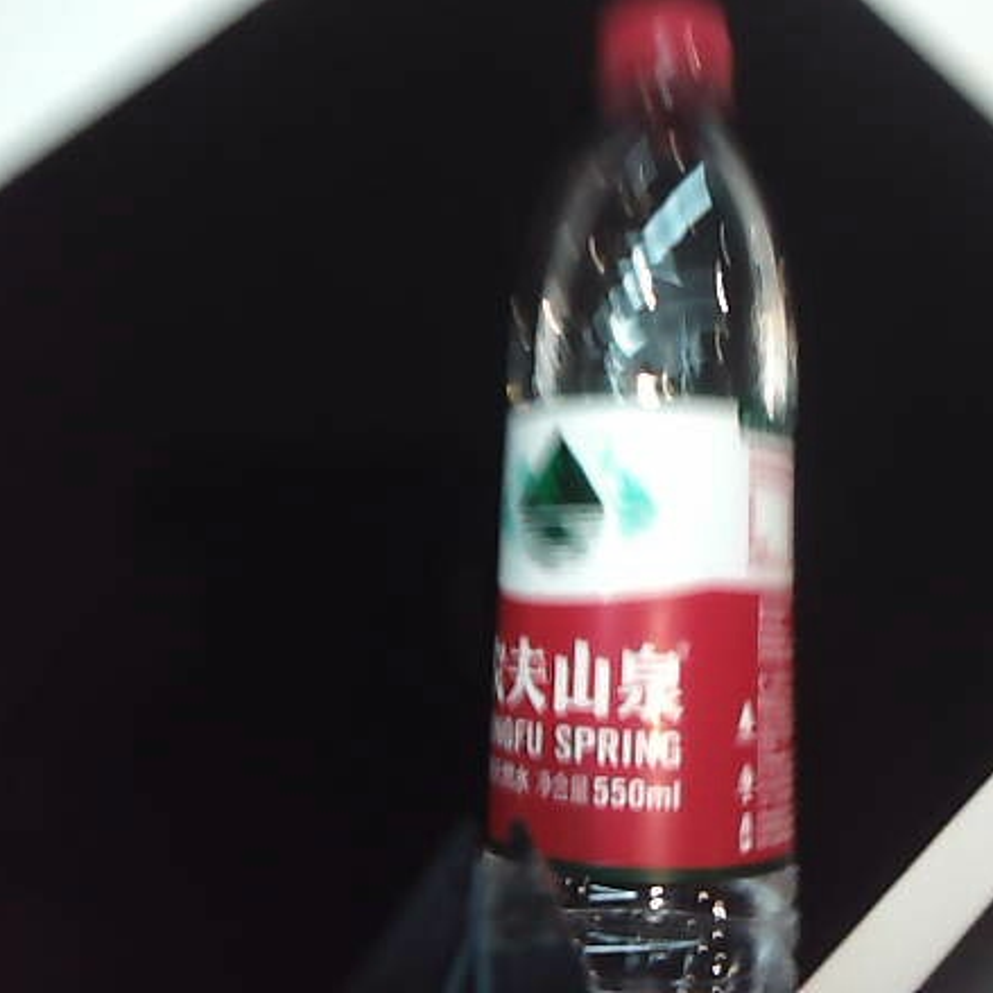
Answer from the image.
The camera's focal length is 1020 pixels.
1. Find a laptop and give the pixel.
not in frame
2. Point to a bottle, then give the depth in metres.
(634,586), 0.200 metres
